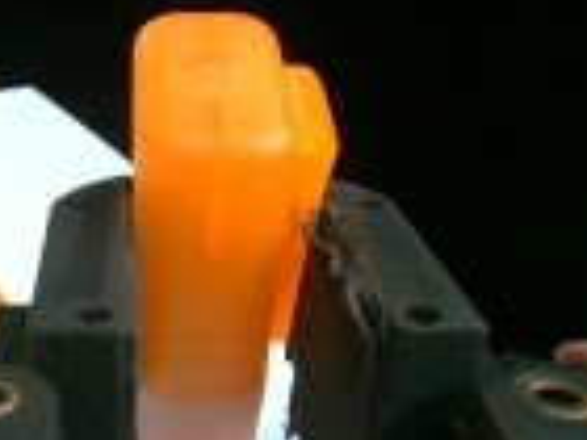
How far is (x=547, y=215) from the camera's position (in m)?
1.175

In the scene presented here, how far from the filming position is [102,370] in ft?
0.241

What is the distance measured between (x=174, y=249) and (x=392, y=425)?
30mm

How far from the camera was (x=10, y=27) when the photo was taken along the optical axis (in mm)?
1375

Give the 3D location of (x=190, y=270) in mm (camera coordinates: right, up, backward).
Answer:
(-11, -5, -95)

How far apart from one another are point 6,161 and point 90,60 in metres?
0.831

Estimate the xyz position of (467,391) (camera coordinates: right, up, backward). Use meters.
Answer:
(0.014, -0.014, -0.077)

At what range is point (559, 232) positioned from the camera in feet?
3.851

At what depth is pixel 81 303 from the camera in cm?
7.7

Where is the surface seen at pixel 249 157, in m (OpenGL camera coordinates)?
(-0.005, 0.006, -0.089)

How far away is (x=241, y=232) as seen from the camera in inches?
3.67

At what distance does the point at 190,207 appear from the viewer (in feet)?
0.298

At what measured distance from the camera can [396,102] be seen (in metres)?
1.211

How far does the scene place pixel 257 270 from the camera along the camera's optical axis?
0.096 meters

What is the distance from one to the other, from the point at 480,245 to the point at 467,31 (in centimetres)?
26.6

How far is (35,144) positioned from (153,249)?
51.7 centimetres
